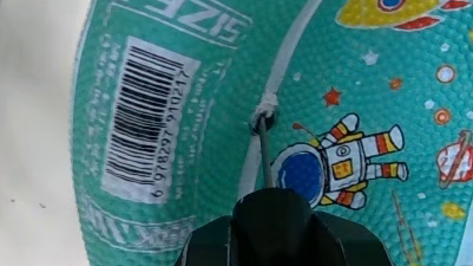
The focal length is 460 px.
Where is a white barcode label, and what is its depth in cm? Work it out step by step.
Pixel: (155, 73)
Edge pixels: (128, 199), (164, 49)
Apparent span = √((164 - 128)² + (199 - 49)²) = 154 px
Physical span ≈ 3.2 cm
Distance = focal length × physical span / apparent span = 460 × 3.2 / 154 = 9.6 cm
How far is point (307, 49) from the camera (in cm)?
11.4
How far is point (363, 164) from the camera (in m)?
0.117
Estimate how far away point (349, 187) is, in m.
0.117
